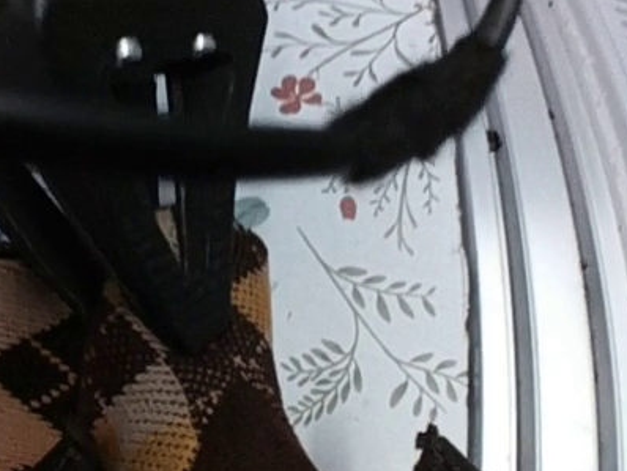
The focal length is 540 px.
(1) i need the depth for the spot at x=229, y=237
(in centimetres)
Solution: 11.5 cm.
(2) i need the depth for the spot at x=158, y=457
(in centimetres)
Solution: 8.8 cm.
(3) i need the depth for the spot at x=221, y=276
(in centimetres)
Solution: 11.3 cm.
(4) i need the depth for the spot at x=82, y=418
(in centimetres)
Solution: 9.8 cm.
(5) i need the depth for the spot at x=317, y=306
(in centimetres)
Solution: 15.2 cm.
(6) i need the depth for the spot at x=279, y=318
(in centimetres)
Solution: 15.0 cm.
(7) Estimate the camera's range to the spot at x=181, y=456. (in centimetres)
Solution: 8.9 cm.
